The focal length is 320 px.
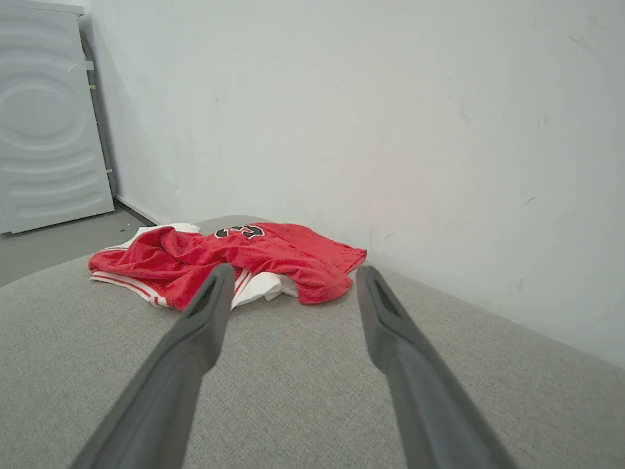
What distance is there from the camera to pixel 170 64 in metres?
1.001

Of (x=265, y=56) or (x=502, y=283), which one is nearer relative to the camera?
(x=502, y=283)

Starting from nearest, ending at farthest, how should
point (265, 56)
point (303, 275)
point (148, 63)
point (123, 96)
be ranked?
point (303, 275)
point (265, 56)
point (148, 63)
point (123, 96)

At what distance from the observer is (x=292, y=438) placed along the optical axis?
217mm

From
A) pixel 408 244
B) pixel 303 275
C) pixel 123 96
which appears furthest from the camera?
pixel 123 96

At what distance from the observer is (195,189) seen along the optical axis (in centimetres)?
112.1

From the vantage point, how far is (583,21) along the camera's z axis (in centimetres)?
37.3

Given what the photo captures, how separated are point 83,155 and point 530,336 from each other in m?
1.801

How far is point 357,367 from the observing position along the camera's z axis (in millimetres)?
280

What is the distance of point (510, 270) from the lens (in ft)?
1.633

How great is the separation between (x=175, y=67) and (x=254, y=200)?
497 millimetres

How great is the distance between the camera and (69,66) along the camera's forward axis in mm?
1334

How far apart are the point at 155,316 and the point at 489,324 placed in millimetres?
376

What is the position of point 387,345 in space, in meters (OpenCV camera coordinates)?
(0.020, 0.029, 0.082)

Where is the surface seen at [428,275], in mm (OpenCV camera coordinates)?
(214, 75, 594)

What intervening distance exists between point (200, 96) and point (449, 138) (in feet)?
2.404

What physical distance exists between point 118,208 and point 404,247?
167.9 centimetres

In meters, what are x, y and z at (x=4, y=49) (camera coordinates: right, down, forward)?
(-1.173, -0.709, 1.163)

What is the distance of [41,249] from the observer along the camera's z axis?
128.2 centimetres

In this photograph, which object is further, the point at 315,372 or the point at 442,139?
the point at 442,139

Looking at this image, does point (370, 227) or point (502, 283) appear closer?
point (502, 283)

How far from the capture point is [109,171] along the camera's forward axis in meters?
1.609

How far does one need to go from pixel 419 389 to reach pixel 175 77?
1.160 meters
